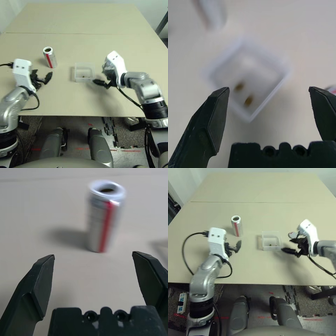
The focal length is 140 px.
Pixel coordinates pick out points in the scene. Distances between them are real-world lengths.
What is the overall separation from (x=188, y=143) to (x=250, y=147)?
31 mm

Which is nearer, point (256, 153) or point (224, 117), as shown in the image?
point (256, 153)

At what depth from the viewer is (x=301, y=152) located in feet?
0.200

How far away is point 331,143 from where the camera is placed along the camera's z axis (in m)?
0.059

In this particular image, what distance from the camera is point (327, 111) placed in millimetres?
88

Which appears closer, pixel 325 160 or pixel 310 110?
pixel 325 160

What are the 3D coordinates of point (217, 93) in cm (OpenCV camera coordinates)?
(-2.7, 0.7, 10.9)

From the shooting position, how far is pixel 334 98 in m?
0.091

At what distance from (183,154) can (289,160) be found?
0.156 feet

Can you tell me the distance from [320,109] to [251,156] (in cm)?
6.6

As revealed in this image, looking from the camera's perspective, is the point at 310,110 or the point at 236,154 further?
the point at 310,110

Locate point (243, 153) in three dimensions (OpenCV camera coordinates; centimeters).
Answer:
(-0.4, 3.0, 5.9)

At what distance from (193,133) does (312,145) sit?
6.0 centimetres

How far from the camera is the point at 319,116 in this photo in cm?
10.0

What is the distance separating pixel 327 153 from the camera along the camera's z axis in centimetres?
5.6

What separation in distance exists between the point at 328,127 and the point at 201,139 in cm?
7.8

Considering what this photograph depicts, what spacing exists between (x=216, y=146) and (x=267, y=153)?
1.57 inches

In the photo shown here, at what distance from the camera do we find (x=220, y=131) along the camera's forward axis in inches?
3.91

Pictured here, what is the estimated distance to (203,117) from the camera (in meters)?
0.084

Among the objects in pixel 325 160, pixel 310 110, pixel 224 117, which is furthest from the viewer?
pixel 310 110

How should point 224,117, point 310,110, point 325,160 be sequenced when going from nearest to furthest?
point 325,160
point 224,117
point 310,110

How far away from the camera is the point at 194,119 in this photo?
0.271ft

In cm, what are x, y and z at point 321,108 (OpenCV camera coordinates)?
(5.0, 1.7, 9.7)
